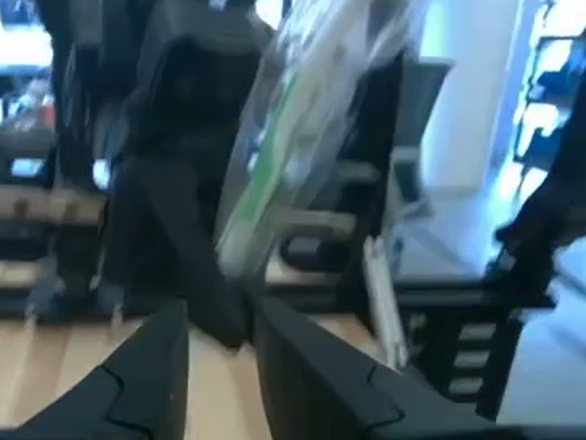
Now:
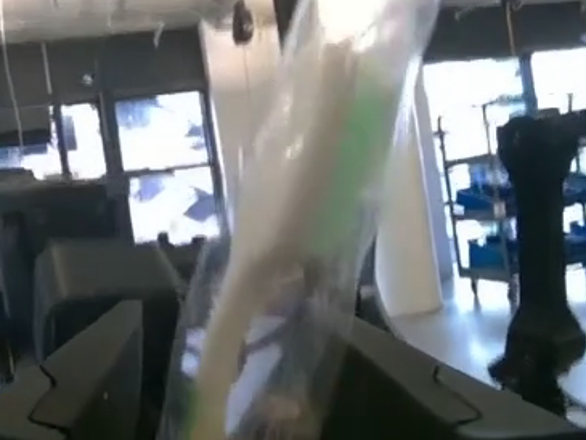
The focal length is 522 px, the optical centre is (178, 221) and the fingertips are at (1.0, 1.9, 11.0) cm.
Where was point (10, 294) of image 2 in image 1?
[108, 44]
